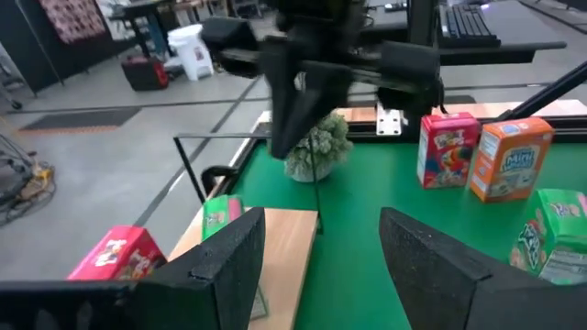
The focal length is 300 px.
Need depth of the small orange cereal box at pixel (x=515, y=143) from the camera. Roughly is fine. 16 in
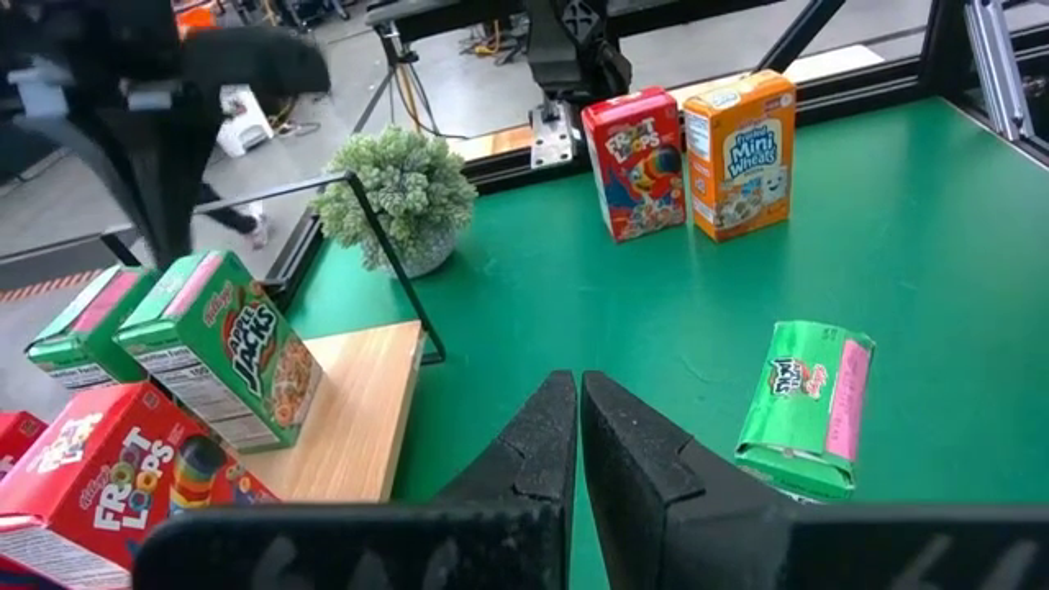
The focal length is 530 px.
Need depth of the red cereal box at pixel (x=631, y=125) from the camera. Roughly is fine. 17 in
